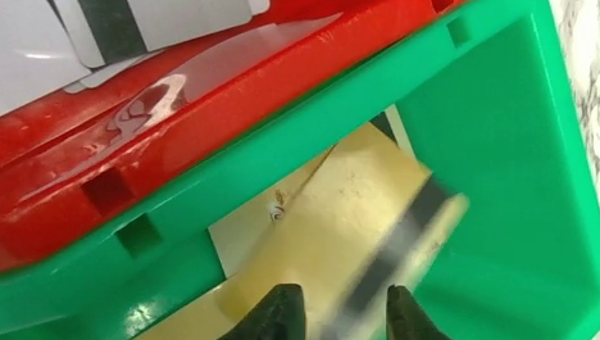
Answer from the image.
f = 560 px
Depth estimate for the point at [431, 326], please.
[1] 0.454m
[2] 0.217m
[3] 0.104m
3
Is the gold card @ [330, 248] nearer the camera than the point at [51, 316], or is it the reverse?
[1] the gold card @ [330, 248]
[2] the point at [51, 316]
2
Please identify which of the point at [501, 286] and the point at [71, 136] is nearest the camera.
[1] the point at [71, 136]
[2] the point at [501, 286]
1
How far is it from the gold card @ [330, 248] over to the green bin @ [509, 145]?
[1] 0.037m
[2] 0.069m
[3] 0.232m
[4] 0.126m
2
